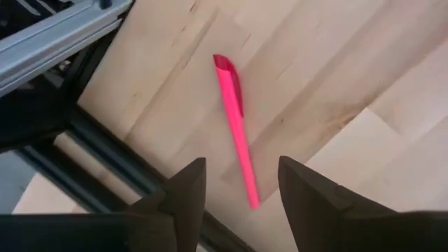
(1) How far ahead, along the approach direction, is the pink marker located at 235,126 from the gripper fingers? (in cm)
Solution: 7.9
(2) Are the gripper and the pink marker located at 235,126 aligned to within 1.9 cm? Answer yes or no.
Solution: Yes.
